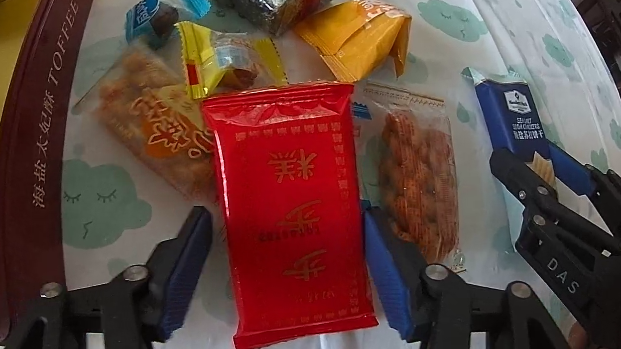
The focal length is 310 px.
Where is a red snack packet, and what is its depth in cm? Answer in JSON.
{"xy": [285, 154], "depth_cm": 11.3}
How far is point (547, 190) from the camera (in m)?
0.114
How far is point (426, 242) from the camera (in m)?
0.118
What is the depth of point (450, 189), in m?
0.133
